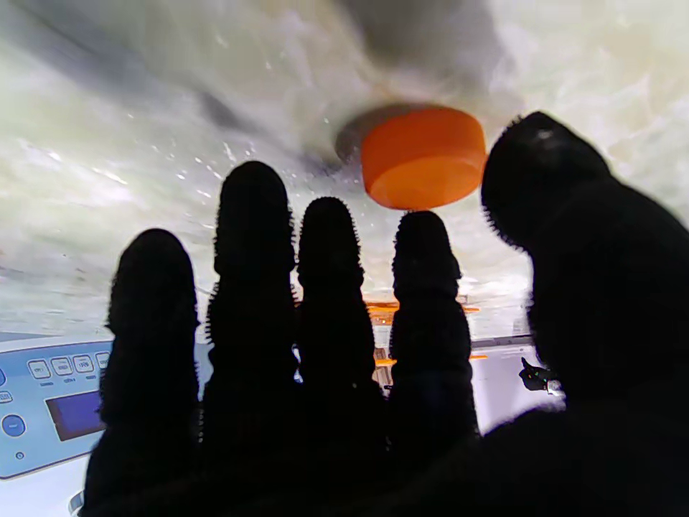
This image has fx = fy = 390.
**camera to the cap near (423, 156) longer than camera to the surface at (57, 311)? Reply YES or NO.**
NO

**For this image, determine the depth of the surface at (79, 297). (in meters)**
0.261 m.

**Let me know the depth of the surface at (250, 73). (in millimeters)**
The surface at (250, 73) sits about 82 mm away.

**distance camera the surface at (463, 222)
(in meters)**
That's 0.178 m.

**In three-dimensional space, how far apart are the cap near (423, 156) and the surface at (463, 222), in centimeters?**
Straight line: 9.0 cm.

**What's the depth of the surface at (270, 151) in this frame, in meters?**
Approximately 0.111 m.

